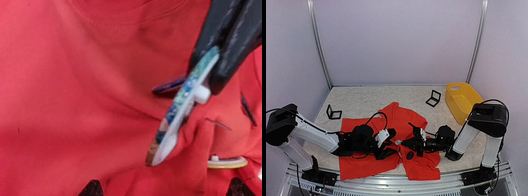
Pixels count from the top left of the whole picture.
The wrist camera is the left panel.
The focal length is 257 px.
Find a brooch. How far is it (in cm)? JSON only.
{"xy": [179, 107], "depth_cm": 6.7}
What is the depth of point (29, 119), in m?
0.166
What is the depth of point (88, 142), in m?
0.160
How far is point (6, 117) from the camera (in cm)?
16.5
